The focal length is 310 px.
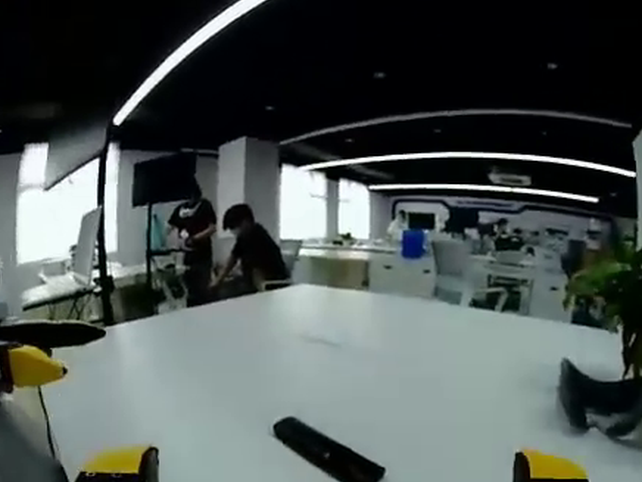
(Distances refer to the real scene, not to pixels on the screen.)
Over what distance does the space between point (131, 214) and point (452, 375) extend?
4207 millimetres

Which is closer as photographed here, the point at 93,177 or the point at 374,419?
the point at 374,419

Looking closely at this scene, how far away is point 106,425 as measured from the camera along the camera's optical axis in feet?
0.94

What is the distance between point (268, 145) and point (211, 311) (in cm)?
366.0

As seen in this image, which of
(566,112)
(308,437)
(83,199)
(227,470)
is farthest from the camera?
(83,199)

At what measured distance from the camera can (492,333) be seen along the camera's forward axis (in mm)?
709

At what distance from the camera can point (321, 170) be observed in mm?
5529

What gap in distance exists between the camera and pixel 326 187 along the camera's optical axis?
5.61 m

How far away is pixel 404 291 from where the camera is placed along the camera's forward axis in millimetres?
2637

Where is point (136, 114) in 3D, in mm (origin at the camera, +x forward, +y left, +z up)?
(3035, 2172, 1631)

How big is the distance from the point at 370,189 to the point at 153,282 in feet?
14.46

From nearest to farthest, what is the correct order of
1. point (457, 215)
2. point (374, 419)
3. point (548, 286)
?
point (374, 419)
point (548, 286)
point (457, 215)

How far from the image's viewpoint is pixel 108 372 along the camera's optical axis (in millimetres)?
444

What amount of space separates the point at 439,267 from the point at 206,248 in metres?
1.93

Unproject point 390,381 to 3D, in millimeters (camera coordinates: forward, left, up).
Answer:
(466, -116, -229)

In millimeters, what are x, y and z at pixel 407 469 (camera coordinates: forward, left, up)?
(251, -91, -235)

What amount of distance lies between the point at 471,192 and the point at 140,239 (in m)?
5.38

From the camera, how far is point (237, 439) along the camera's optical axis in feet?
0.99

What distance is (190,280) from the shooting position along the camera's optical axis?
2333mm

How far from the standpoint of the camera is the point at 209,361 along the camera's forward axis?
533 mm

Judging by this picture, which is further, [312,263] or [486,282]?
[312,263]

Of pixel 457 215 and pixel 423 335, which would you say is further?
pixel 457 215

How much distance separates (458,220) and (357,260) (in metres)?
2.84
